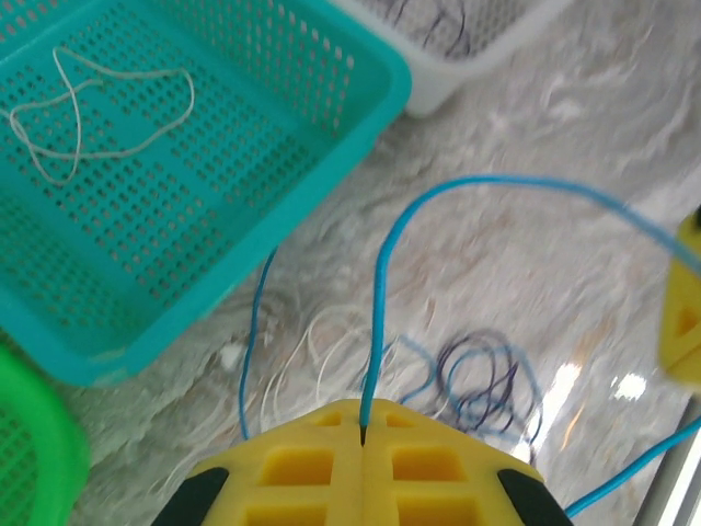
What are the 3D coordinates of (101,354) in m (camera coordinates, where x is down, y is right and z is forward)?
(0.044, -0.122, 0.205)

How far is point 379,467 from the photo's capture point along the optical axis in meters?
0.06

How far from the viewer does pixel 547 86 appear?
40.3cm

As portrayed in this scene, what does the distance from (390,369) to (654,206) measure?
27.3 cm

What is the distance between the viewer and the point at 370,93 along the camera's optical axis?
0.29m

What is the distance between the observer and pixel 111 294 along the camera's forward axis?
0.30m

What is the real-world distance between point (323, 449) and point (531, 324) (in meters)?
0.30

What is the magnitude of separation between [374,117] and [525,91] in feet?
0.72

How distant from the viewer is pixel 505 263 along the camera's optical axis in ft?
1.13

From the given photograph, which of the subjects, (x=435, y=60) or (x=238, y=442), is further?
(x=238, y=442)

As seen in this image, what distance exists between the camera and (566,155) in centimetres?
38.1

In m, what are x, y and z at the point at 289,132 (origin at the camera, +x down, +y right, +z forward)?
(-0.111, -0.056, 0.363)

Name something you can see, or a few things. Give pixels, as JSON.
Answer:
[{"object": "white cable", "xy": [77, 121]}, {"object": "blue cable", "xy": [378, 285]}]

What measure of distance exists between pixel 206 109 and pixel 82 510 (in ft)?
1.01

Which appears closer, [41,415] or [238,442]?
[41,415]

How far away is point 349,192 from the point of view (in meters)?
0.35

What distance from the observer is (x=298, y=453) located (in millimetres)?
71

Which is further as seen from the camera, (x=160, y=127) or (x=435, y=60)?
(x=160, y=127)
